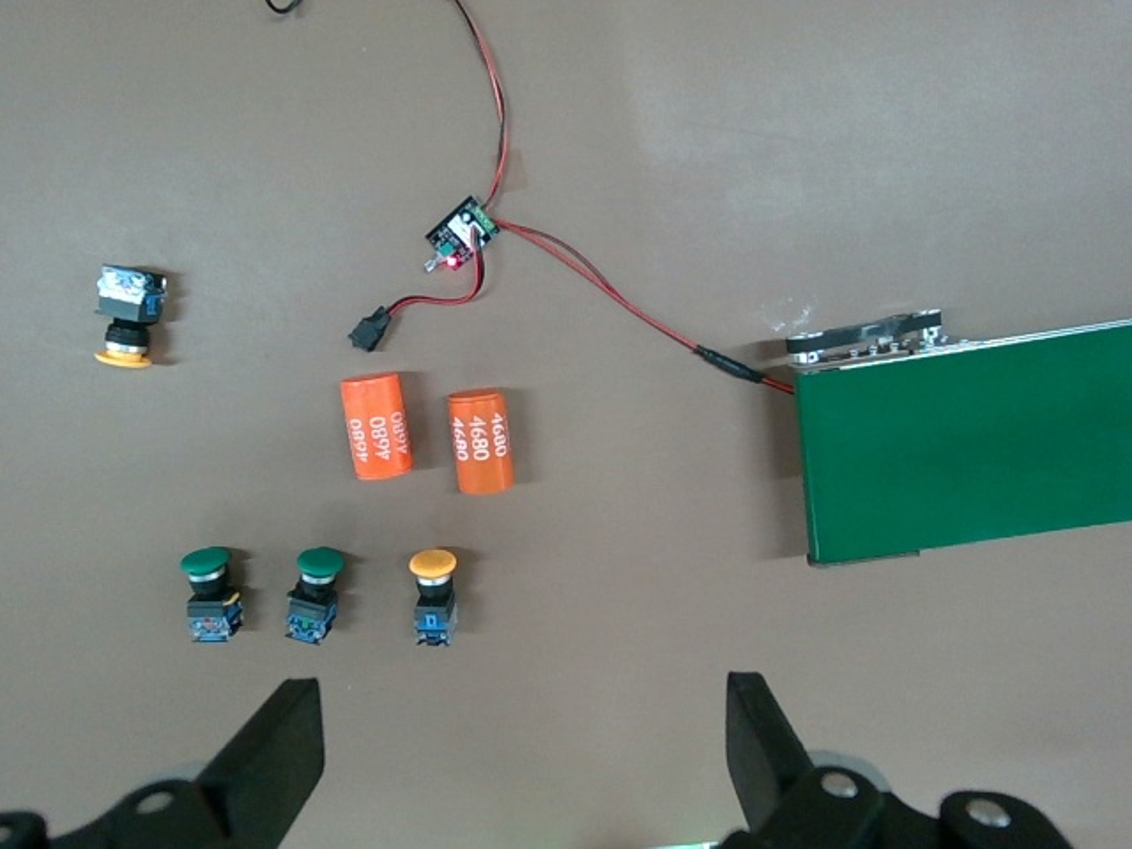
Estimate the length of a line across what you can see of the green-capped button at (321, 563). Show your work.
Physical size ~ 3.8 cm
Endpoints: (298, 563), (344, 563)
Apparent size = 344 - 298 = 46 px
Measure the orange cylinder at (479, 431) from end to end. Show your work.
Physical size ~ 8.4 cm
Endpoints: (475, 389), (487, 493)
Apparent size = sqrt((487 - 475)**2 + (493 - 389)**2) = 105 px
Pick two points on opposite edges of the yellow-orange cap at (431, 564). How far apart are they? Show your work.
Physical size ~ 3.9 cm
Endpoints: (409, 564), (455, 564)
Apparent size = 455 - 409 = 46 px
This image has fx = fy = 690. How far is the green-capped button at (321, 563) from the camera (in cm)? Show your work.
Depth = focal length * physical size / apparent size = 690 * 3.8 / 46 = 57.0 cm
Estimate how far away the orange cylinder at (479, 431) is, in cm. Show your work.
Depth = focal length * physical size / apparent size = 690 * 8.4 / 105 = 55.2 cm
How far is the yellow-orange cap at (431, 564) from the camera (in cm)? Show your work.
Depth = focal length * physical size / apparent size = 690 * 3.9 / 46 = 58.5 cm
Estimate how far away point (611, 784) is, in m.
0.654
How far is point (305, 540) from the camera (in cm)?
60.9
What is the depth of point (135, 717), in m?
0.653
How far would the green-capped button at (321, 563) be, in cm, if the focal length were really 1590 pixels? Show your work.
Depth = focal length * physical size / apparent size = 1590 * 3.8 / 46 = 131.3 cm
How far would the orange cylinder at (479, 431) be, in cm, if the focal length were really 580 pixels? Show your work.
Depth = focal length * physical size / apparent size = 580 * 8.4 / 105 = 46.4 cm
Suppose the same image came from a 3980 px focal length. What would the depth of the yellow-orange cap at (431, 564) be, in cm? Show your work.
Depth = focal length * physical size / apparent size = 3980 * 3.9 / 46 = 337.4 cm
